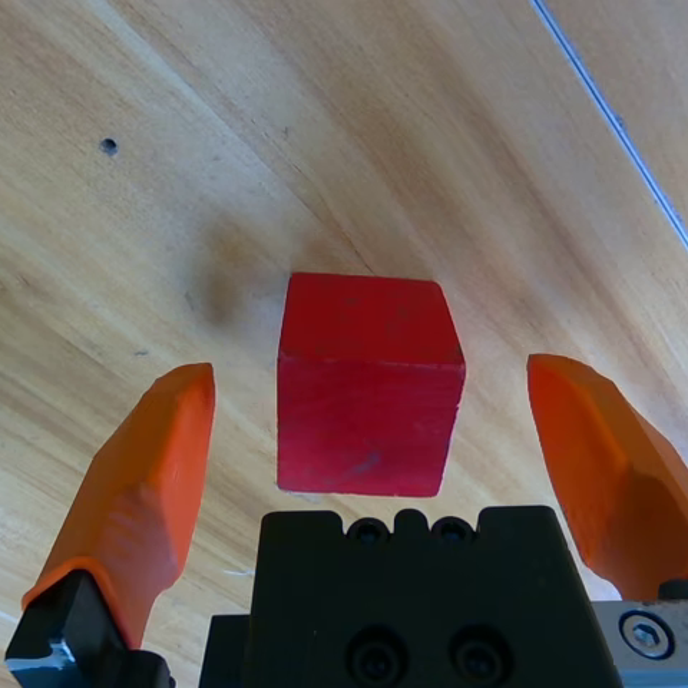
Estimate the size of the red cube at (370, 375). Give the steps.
Real size ≈ 5.4 cm
Edge pixels: (366, 493), (375, 278)
Size in pixels = √((375 - 366)² + (493 - 278)²) = 215 px
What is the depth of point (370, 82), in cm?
12.4
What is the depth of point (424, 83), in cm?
12.5
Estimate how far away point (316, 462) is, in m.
0.131
